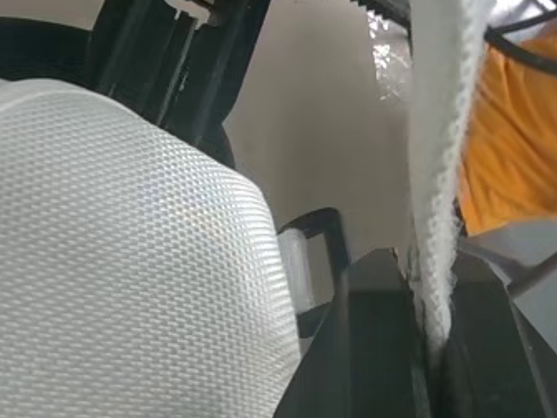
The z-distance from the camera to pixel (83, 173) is 11 cm.
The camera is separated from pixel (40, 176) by 11 cm.
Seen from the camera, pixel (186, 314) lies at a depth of 11 cm.
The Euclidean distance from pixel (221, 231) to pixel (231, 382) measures 3 cm.
